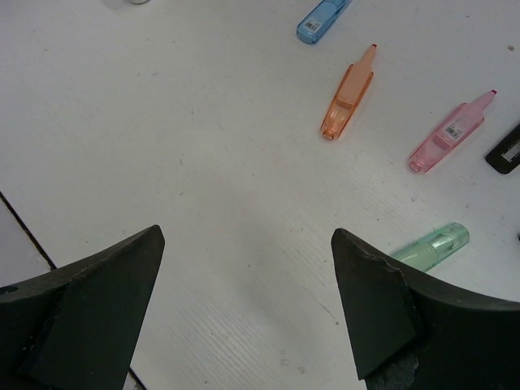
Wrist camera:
The span of the pink marker located at [466, 118] from edge to edge is 2.5 centimetres.
The span of the orange marker located at [356, 80] from edge to edge is 2.4 centimetres.
In the depth comparison of the green-capped highlighter located at [426, 252] and the blue marker located at [314, 24], the closer one is the green-capped highlighter.
The camera is separated from the pink marker located at [466, 118] by 29.5 centimetres.
